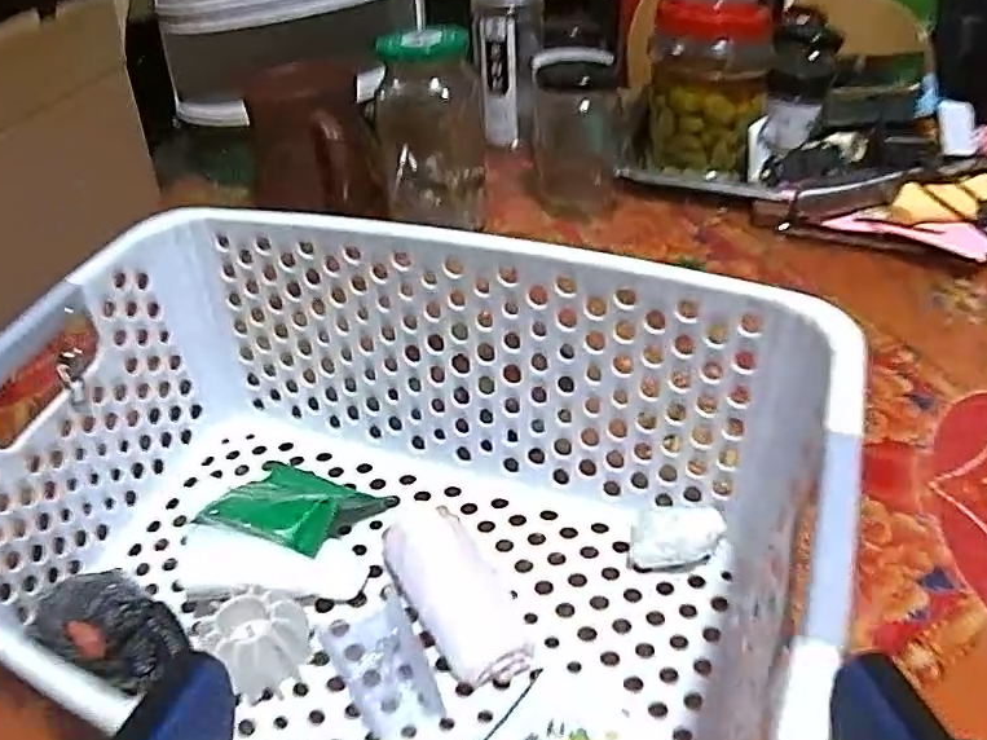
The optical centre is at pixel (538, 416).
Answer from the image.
> What translation vector, in centimetres, points from the camera to the black pouch? Axes: x right, y down, z forward.
[-16.2, 7.0, 26.3]
> Report the vector from the camera to the pink roll as three numbers in centimetres, with axes x right, y down, z forward.
[-2.7, 5.8, 28.6]
> Where would the green packet be in the camera's coordinate system (x right, y down, z forward)? Give x, y, z in centimetres.
[-10.2, 3.1, 30.9]
> how far is the small white wad from the camera along each axis (x right, y down, z forward)? give three numbers in centimetres.
[5.9, 4.2, 32.6]
